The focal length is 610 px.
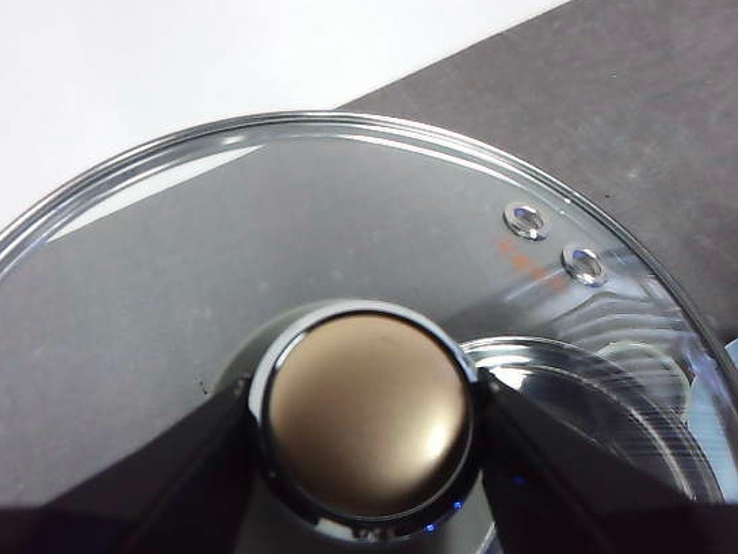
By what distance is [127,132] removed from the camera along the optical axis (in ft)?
2.259

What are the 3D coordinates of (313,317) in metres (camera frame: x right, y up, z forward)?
(-0.010, -0.007, 0.113)

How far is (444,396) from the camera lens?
0.108 meters

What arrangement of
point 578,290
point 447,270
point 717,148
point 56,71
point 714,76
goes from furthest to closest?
point 714,76, point 717,148, point 56,71, point 447,270, point 578,290

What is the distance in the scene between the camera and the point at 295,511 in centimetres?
10.3

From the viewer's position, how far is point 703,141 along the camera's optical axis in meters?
0.676

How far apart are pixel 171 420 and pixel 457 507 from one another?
361 millimetres

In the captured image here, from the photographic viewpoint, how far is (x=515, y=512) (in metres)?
0.100

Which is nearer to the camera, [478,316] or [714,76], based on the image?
[478,316]

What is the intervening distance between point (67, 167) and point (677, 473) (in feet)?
2.287

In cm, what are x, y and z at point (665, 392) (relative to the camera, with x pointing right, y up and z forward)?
(8.3, -3.2, 17.4)

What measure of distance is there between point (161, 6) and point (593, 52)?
0.516 meters

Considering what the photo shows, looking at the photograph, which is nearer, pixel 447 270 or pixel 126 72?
pixel 447 270

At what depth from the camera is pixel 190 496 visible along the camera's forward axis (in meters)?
0.087

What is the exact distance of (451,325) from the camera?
206 mm

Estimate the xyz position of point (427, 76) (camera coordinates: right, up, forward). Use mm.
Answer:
(76, 261, 796)

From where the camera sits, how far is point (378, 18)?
2.353 ft

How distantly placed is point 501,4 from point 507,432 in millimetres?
792

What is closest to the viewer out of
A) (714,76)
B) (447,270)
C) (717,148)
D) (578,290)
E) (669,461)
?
(669,461)

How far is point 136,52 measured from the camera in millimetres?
622

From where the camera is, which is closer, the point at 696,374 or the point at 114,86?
the point at 696,374

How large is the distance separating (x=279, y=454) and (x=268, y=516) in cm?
2.2

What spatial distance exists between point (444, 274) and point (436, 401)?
11.0 cm
